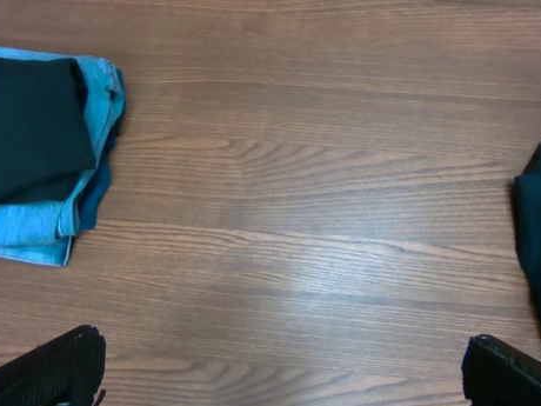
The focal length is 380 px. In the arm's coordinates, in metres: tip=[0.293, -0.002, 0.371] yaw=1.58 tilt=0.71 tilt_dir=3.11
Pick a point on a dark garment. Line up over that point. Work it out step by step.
Dark garment: at (1, 151)
Where the gripper would land: (275, 318)
Offset right in the image ≈ -0.290 m
Offset up in the image ≈ 0.169 m
Image right, in the arm's axes = (cos(yaw), sin(yaw)) = (cos(1.58), sin(1.58)) = (-0.009, 1.000)
Image up, in the arm's axes = (-sin(yaw), cos(yaw)) = (-1.000, -0.009)
Move = offset right × image right + offset up × image up = -0.290 × (-0.009, 1.000) + 0.169 × (-1.000, -0.009) = (-0.166, -0.292) m
New position = tip + move = (0.293, -0.002) + (-0.166, -0.292) = (0.127, -0.294) m
Distance to move = √((-0.166)² + (-0.292)²) = 0.336 m
Lined up before moving (within 0.02 m)? 0.336 ≥ 0.02, so no
